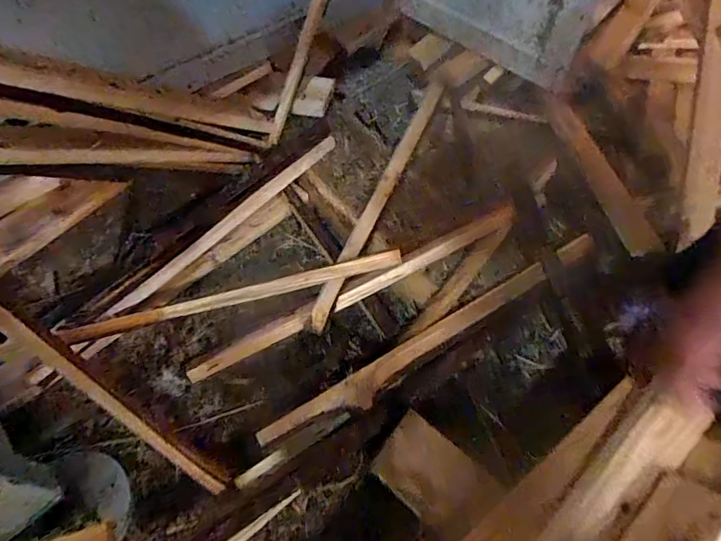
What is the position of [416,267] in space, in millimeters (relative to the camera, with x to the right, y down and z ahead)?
(71, -4, 575)

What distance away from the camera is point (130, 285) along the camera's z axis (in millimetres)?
574

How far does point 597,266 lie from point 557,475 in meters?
0.33

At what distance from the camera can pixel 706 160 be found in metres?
0.65

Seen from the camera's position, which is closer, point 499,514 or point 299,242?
point 499,514

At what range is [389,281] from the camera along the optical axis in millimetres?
570

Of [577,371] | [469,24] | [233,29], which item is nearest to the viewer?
[577,371]

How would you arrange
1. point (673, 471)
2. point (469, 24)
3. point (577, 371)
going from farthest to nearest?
point (469, 24) → point (577, 371) → point (673, 471)

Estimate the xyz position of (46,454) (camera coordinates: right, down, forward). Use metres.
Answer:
(-0.332, 0.194, 0.473)

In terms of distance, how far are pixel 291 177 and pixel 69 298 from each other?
1.093ft

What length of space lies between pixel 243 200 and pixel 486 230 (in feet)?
1.08

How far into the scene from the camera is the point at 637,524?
0.36 meters

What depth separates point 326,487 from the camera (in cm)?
47.8

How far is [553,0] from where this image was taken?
59.3 cm

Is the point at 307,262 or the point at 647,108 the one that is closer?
the point at 307,262

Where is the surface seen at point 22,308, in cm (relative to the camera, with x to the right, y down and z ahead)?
(-41.8, 4.7, 55.8)

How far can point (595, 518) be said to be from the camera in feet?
1.22

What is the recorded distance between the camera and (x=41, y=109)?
1.506 feet

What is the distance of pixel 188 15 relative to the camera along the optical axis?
0.57 m

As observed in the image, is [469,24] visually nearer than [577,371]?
No

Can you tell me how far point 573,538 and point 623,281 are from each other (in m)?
0.35

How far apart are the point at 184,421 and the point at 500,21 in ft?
2.25

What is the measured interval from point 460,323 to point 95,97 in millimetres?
474
